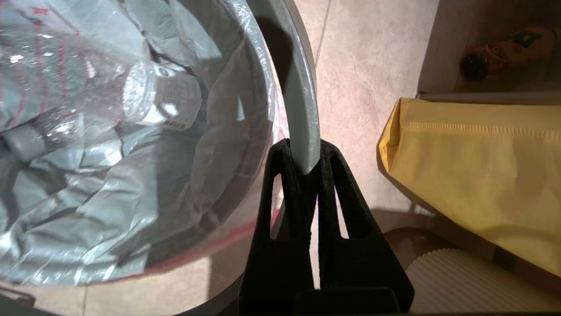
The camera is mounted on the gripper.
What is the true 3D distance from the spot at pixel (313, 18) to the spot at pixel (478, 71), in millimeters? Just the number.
333
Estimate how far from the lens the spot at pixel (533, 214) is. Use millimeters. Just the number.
354
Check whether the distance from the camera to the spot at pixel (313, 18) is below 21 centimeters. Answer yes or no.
No.
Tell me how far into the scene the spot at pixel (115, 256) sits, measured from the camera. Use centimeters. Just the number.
20.3
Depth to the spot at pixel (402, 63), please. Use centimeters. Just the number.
53.4
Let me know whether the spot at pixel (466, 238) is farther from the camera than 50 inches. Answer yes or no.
No.
